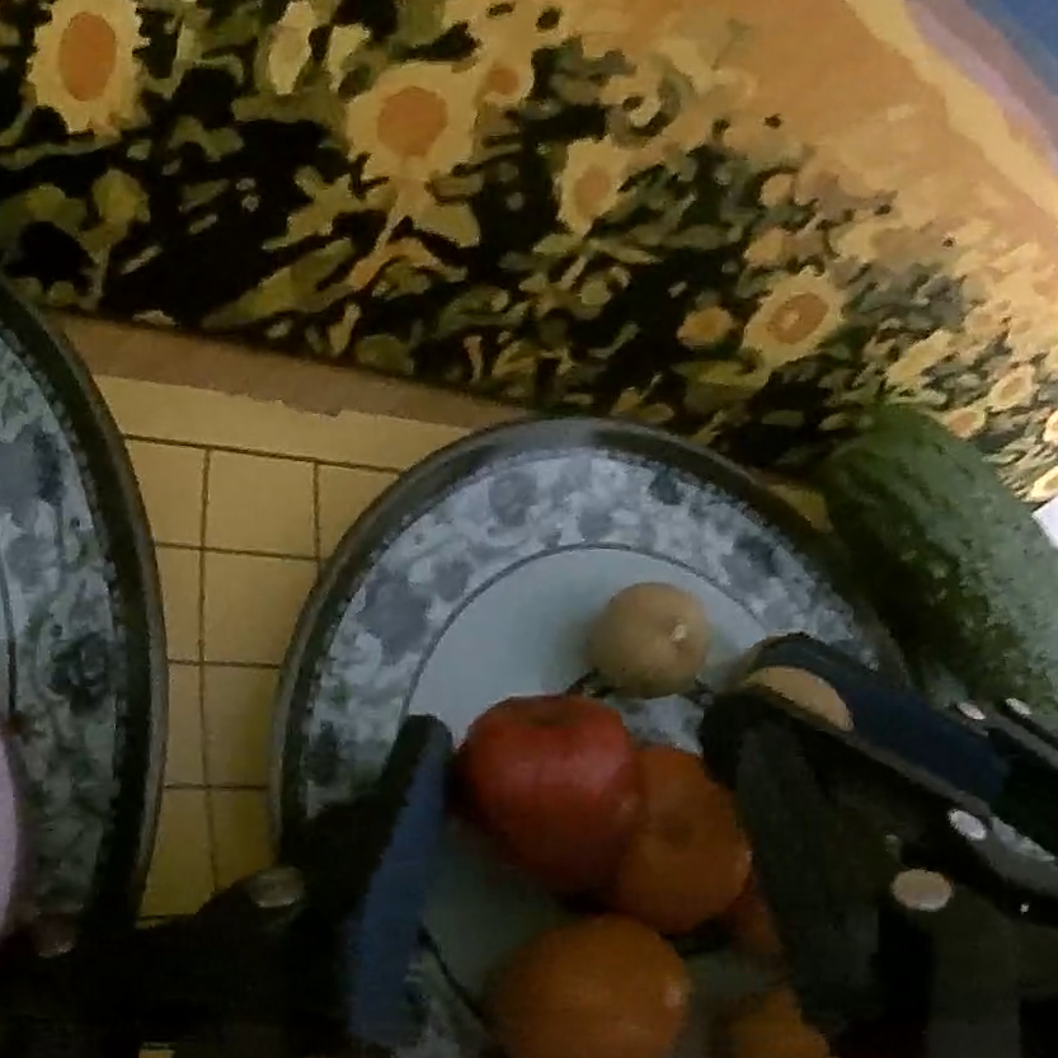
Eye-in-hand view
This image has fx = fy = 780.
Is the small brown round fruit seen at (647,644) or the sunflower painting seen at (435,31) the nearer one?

sunflower painting

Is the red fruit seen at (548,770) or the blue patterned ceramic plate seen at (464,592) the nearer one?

red fruit

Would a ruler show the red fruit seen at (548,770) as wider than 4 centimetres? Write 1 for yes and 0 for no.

0

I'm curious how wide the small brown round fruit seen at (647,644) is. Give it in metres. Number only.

0.026

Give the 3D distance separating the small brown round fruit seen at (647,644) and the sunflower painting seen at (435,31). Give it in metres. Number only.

0.123

